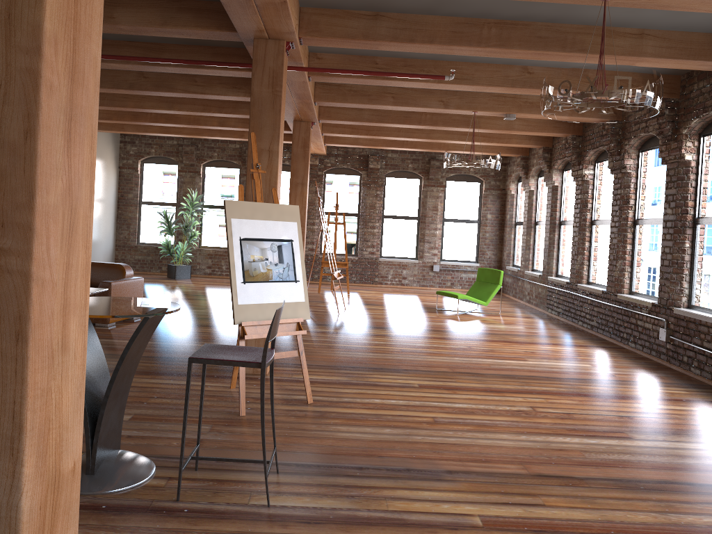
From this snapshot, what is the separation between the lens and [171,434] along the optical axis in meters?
3.99

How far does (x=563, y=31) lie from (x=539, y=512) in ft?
14.0

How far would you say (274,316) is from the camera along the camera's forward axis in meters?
3.05

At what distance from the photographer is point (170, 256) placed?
14.8 meters

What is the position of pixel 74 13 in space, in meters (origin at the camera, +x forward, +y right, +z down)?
(1.38, -0.63, -0.50)

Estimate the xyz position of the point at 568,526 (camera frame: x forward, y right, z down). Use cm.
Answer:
(303, 104, 142)

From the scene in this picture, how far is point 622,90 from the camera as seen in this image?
396 cm

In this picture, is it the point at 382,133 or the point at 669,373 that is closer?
the point at 669,373

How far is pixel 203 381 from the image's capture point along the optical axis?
3.42 m

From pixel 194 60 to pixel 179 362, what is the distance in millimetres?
3088

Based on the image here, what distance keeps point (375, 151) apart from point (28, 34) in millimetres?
13746

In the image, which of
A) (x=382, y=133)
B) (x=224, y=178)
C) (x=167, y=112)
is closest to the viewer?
(x=167, y=112)

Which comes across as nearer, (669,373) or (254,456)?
(254,456)

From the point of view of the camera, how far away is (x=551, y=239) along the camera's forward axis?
1157cm

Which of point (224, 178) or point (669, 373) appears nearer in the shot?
point (669, 373)

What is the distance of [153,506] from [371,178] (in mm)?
12259

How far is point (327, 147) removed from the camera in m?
14.8

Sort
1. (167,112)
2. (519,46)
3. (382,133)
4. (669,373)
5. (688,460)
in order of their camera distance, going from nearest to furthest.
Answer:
(688,460) < (519,46) < (669,373) < (167,112) < (382,133)

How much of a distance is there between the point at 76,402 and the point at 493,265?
14086 millimetres

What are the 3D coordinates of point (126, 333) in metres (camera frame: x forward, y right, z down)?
(7.30, -2.72, 1.12)

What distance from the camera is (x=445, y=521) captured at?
301cm

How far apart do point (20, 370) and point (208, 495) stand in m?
2.16

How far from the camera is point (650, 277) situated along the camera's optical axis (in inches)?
317
